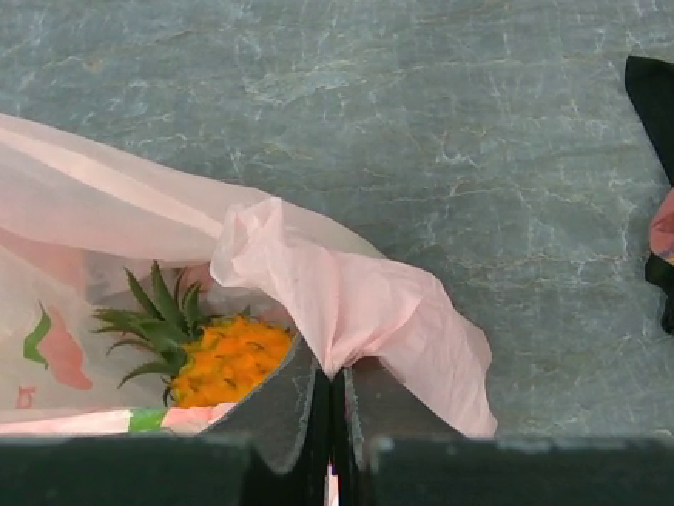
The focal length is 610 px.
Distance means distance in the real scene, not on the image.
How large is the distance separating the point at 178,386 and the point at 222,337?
44 millimetres

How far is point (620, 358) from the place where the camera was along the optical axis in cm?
43.8

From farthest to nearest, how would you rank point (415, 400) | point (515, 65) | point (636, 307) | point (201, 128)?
point (201, 128)
point (515, 65)
point (636, 307)
point (415, 400)

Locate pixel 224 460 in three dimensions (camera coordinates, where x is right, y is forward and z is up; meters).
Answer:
(-0.006, 0.034, -0.012)

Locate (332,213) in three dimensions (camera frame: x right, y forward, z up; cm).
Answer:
(-0.4, 51.0, 3.3)

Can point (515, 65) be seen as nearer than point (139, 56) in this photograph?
Yes

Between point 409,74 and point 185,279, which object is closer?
point 185,279

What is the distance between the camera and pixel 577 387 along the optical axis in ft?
1.441

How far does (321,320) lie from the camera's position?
0.125 meters

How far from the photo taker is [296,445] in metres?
0.073

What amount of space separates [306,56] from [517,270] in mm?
272

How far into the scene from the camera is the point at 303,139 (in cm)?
53.4

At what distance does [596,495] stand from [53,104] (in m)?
0.662

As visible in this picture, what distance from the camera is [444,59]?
52.6cm

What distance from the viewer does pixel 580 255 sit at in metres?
0.461

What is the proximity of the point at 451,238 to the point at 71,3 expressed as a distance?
1.545ft

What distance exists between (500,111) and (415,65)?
8.7cm

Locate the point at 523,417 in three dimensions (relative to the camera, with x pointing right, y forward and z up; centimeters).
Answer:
(13.7, 44.1, -12.0)

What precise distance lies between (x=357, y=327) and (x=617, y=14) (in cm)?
49.6

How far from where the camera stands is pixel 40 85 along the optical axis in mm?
610

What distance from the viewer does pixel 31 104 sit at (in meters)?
0.606

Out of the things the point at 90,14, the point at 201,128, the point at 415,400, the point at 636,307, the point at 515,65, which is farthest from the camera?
the point at 90,14

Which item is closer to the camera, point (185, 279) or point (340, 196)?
point (185, 279)
